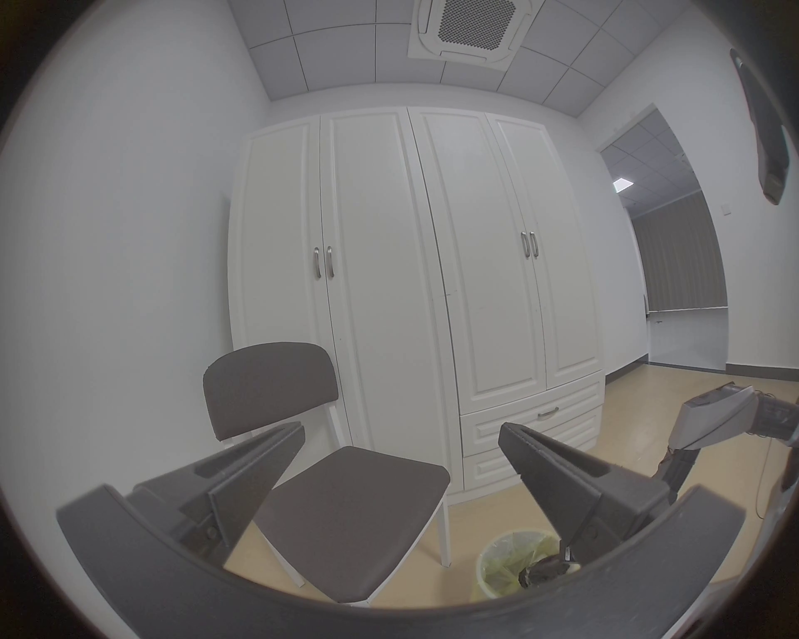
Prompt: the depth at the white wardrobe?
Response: 74.0 centimeters

